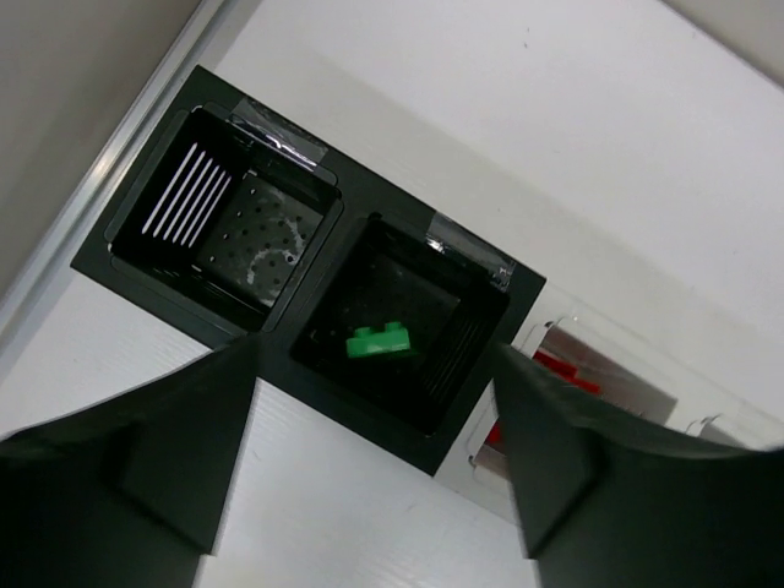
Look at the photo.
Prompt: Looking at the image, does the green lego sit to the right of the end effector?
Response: no

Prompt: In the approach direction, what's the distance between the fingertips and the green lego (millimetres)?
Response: 88 mm

